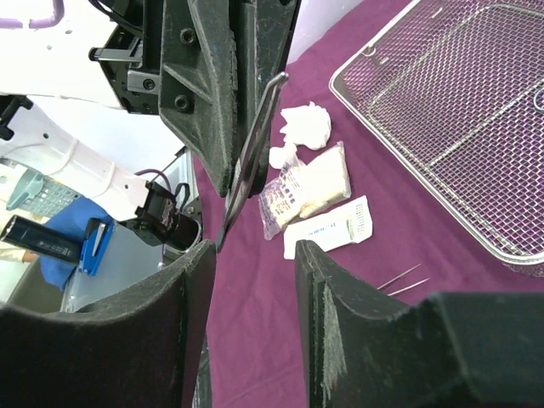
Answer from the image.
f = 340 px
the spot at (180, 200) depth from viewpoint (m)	0.74
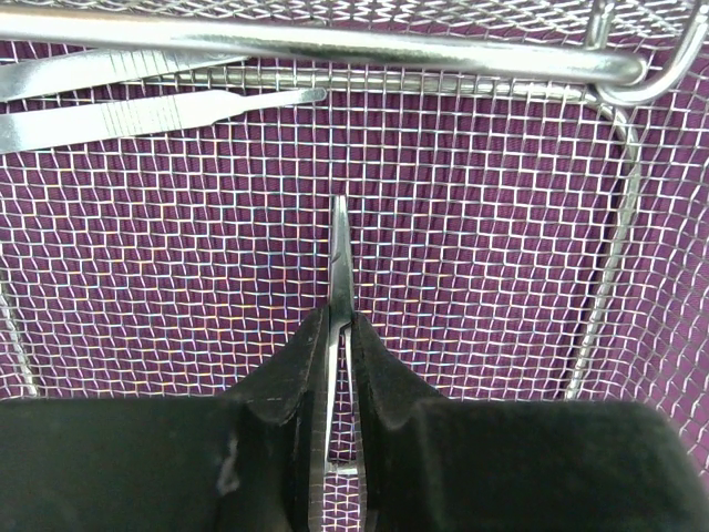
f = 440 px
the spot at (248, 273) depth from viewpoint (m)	0.15
